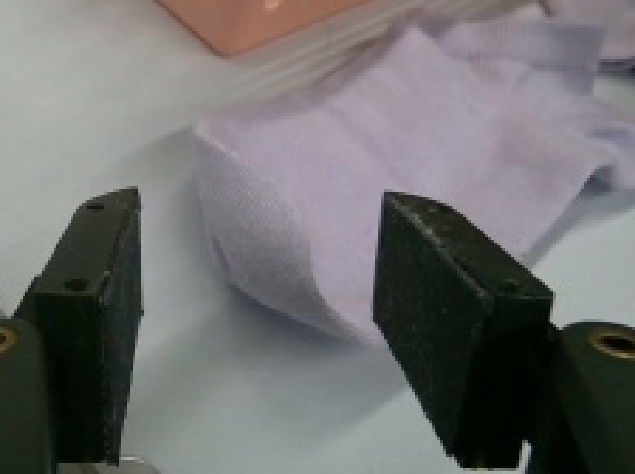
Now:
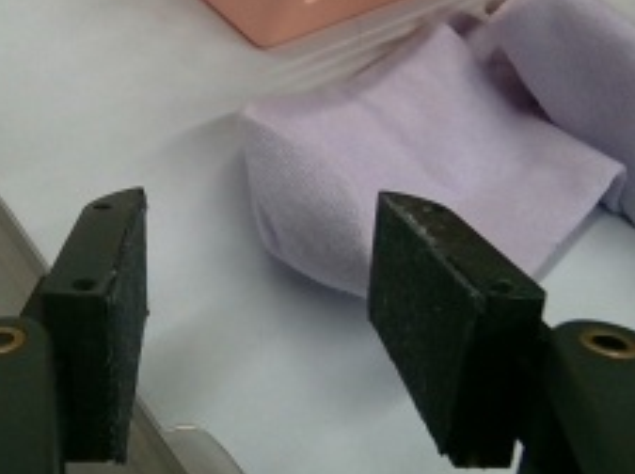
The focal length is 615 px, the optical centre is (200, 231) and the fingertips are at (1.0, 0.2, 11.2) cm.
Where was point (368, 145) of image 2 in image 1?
[332, 153]
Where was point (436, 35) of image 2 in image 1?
[404, 37]
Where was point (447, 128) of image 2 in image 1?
[415, 131]
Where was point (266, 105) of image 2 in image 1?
[225, 115]
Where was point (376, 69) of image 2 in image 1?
[342, 73]
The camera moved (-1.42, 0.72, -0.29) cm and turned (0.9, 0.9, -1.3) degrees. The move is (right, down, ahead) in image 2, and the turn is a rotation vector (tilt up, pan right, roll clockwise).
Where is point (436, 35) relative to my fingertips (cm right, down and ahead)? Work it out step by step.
Same point in image 1: (404, 37)
Lens distortion: small
Corrected for the turn = (404, 37) rotated by (-0.9, -0.9, 1.3) degrees = (397, 53)
Shift in x = 397 - 436 = -39 px
Pixels from centre = 397 - 200 = 197 px
Depth = (focal length · move right - pixels from centre · move ahead) / shift = (615 · (-1.42) - 197 · (-0.29)) / (-39) = (-873.3 - (-57.13)) / (-39) = -816.17 / (-39) = 20.9 cm
Right of the camera = (x - centre x) · depth / focal length = (436 - 200) · 20.9 / 615 = 8.0 cm
Down from the camera = (y - centre y) · depth / focal length = (35 - 231) · 20.9 / 615 = -6.7 cm
From the fingertips = (right, down, depth) - fingertips = (8.0, -6.7, 20.9) - (1.0, 0.2, 11.2) = (7.0, -6.9, 9.7) cm
Between the fingers? no
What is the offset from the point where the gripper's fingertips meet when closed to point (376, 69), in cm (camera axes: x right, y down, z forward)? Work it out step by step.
Same point in image 1: (342, 73)
Lens distortion: small
Corrected for the turn = (342, 73) rotated by (-0.9, -0.9, 1.3) degrees = (335, 87)
Shift in x = 335 - 376 = -41 px
Pixels from centre = 335 - 200 = 135 px
Depth = (focal length · move right - pixels from centre · move ahead) / shift = (615 · (-1.42) - 135 · (-0.29)) / (-41) = (-873.3 - (-39.15)) / (-41) = -834.15 / (-41) = 20.3 cm
Right of the camera = (x - centre x) · depth / focal length = (376 - 200) · 20.3 / 615 = 5.8 cm
Down from the camera = (y - centre y) · depth / focal length = (69 - 231) · 20.3 / 615 = -5.3 cm
From the fingertips = (right, down, depth) - fingertips = (5.8, -5.3, 20.3) - (1.0, 0.2, 11.2) = (4.8, -5.5, 9.1) cm
Between the fingers? no
